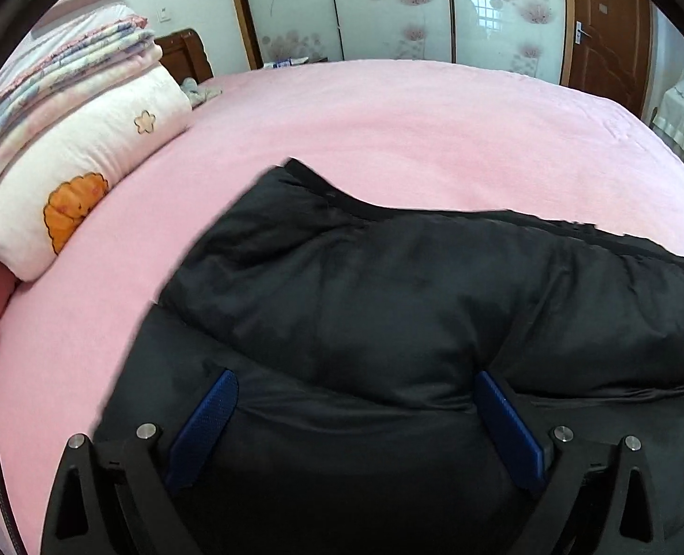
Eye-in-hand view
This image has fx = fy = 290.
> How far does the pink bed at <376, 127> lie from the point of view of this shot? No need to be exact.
41 cm.
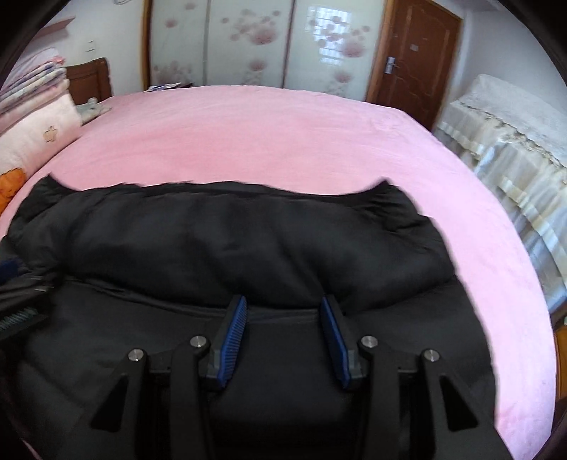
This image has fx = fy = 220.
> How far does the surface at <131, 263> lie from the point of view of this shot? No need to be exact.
13 cm.
